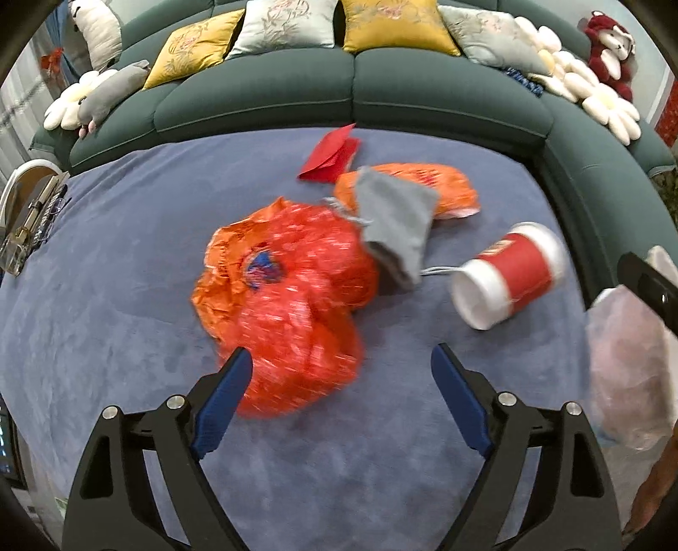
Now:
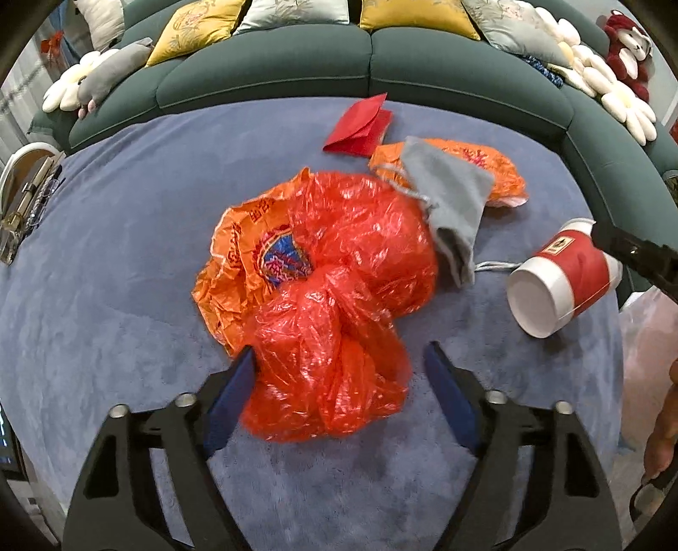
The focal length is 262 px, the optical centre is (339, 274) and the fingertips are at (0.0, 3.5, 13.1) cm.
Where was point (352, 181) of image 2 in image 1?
[314, 210]
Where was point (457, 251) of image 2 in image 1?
[393, 259]
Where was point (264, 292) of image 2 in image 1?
[247, 295]
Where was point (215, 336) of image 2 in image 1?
[209, 331]
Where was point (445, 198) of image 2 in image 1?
[392, 216]
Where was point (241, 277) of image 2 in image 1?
[228, 283]
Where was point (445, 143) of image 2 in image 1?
[400, 167]
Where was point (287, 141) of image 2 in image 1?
[269, 171]
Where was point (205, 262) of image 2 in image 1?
[201, 273]
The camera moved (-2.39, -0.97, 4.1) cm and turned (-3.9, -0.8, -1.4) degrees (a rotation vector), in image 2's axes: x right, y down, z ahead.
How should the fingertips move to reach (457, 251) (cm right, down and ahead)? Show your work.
Same point in image 1: (393, 259)
Lens distortion: too large to triangulate
Estimated depth ≈ 13.7 cm
Right of the camera ≈ 6.7 cm
Down from the camera ≈ -1.3 cm
Offset = (right, down, depth) − fingertips = (6.7, -1.3, 13.7) − (0.0, 3.5, 13.1) = (6.7, -4.8, 0.6) cm
Would closing now pinch that exact spot? no
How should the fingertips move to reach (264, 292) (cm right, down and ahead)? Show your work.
Same point in image 1: (247, 295)
Lens distortion: small
Corrected for the turn = (247, 295) rotated by (3.9, 0.8, 1.4) degrees = (251, 275)
Shift in y = 275 − 292 = -17 px
Pixels from centre = 275 − 274 = 1 px
Depth = (focal length × move down − pixels from centre × move ahead) ÷ shift = (262 × (-0.97) − 1 × 4.1) ÷ (-17) = (-254.14 − 4.1) ÷ (-17) = -258.24 ÷ (-17) = 15.2 cm
Right of the camera ≈ -4.5 cm
Down from the camera ≈ 1.1 cm
Offset = (right, down, depth) − fingertips = (-4.5, 1.1, 15.2) − (0.0, 3.5, 13.1) = (-4.5, -2.4, 2.1) cm
Would closing now pinch that exact spot? no
